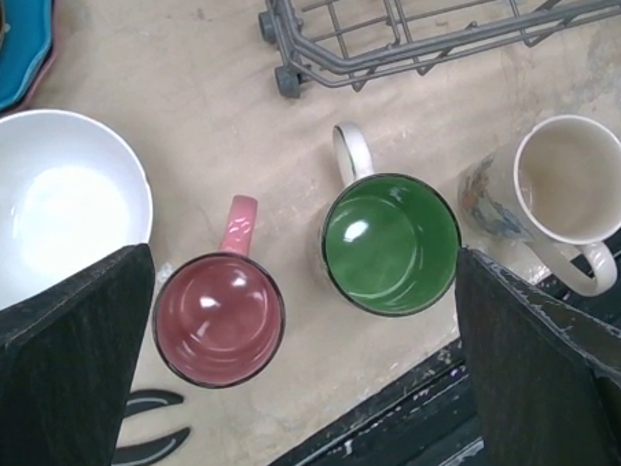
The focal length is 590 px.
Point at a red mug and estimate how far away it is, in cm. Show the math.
Position in the image: (217, 319)
Endpoints: (185, 262), (281, 341)
Size in the image = √((281 − 185)² + (341 − 262)²) = 124 px
Physical size ≈ 8.2 cm
Distance from the camera = focal length × physical size ÷ size in the image = 590 × 8.2 ÷ 124 = 39.0 cm
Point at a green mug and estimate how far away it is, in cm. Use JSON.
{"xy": [390, 243], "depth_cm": 48.1}
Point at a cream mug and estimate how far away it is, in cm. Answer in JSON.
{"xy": [573, 182], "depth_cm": 47.7}
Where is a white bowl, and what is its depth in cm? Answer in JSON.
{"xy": [43, 206], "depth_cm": 48.3}
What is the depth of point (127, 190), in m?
0.483
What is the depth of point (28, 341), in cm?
8.7
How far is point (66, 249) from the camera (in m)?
0.488
